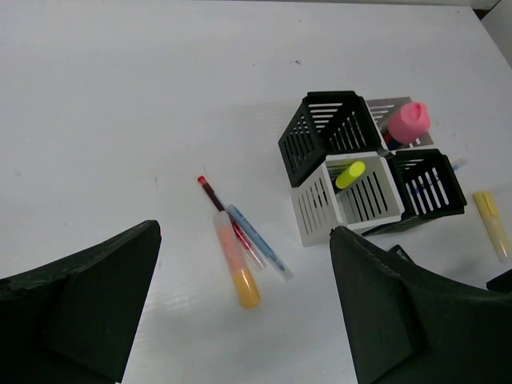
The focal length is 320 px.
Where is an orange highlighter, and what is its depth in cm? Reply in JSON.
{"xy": [244, 283], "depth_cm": 36.6}
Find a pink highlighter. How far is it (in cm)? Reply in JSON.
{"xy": [410, 122], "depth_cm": 37.1}
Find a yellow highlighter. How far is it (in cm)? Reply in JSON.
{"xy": [484, 199], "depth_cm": 50.9}
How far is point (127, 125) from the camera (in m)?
0.41
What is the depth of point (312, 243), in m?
0.40
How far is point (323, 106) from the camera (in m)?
0.40
